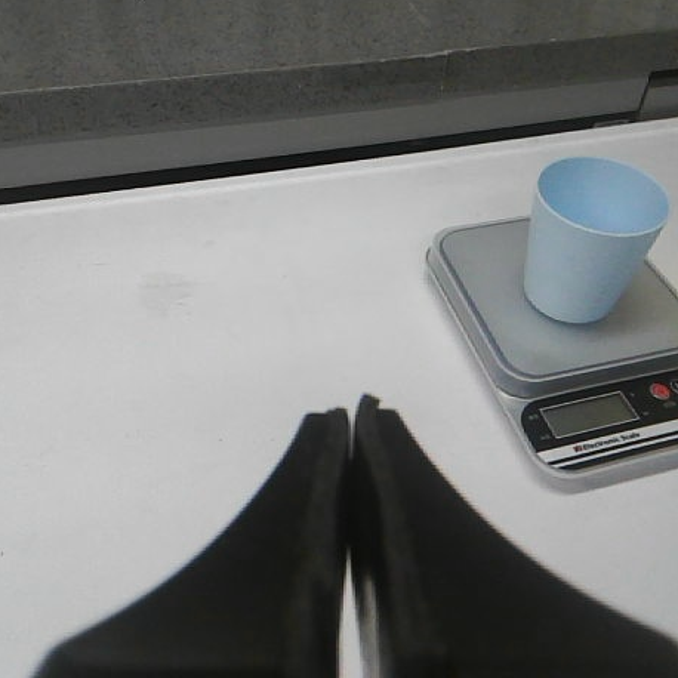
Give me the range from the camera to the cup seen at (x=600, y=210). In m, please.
~0.458 m.
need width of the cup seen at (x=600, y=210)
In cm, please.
~6.5 cm.
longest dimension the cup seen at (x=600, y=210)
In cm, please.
~10.0 cm.
